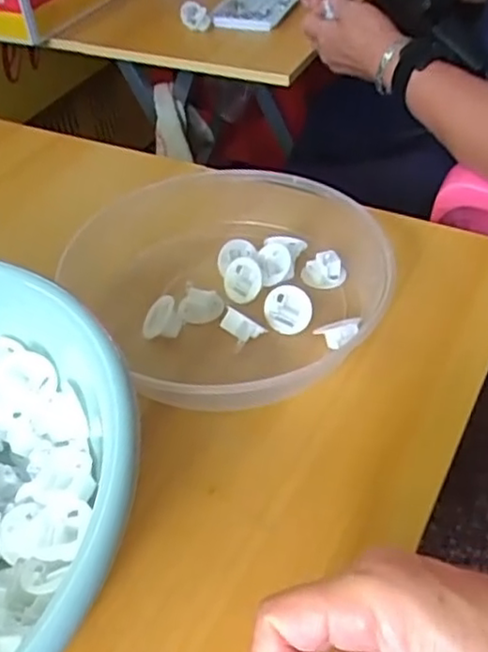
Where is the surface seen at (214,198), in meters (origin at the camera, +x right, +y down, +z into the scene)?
(-0.024, -0.102, 0.533)

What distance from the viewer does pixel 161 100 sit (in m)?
1.03

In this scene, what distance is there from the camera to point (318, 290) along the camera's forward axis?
0.48m

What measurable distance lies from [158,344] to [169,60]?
488 mm

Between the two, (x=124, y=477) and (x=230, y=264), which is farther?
(x=230, y=264)

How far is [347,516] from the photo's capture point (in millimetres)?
362

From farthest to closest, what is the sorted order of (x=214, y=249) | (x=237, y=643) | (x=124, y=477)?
(x=214, y=249) → (x=237, y=643) → (x=124, y=477)

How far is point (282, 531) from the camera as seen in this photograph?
13.91 inches

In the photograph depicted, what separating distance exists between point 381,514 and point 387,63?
493 millimetres

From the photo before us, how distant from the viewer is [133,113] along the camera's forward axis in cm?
137.8

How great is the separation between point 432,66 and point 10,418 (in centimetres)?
51.4

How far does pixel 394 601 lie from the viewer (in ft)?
0.71

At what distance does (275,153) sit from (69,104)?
449 millimetres

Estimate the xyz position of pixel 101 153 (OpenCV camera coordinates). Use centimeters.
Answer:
(-14.3, -17.2, 66.5)

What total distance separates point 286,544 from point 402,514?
67mm

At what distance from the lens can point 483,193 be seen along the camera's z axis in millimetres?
640

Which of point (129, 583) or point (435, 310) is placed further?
point (435, 310)

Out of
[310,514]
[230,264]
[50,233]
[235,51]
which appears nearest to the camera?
[310,514]

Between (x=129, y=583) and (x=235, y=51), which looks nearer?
(x=129, y=583)

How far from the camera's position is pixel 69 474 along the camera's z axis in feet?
1.10

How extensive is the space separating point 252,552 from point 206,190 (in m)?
0.30

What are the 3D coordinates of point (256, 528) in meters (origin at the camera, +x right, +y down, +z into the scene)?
(0.007, 0.111, 0.353)

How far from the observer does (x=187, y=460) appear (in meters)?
0.38
